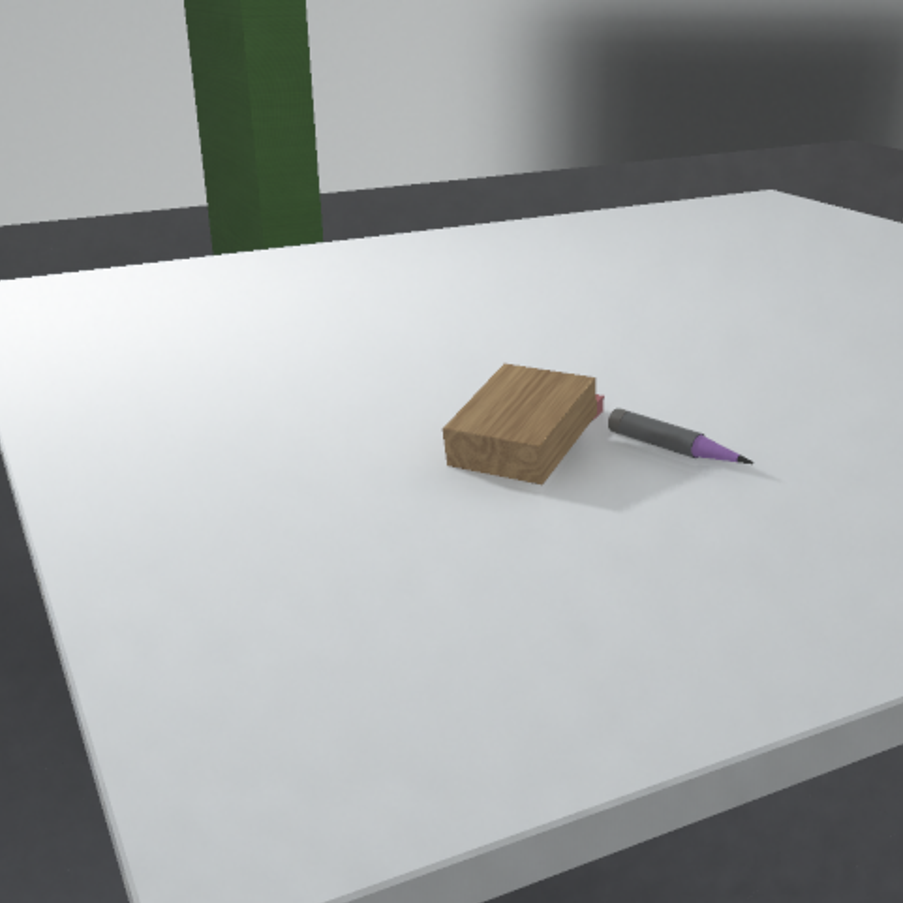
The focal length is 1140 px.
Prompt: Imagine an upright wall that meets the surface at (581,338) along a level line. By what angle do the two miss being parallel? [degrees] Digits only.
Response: 90

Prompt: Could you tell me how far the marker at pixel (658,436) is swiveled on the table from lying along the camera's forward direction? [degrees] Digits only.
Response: 44

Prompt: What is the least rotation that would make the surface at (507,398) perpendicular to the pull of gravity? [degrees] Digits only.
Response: 10

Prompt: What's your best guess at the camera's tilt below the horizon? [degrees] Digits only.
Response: 23

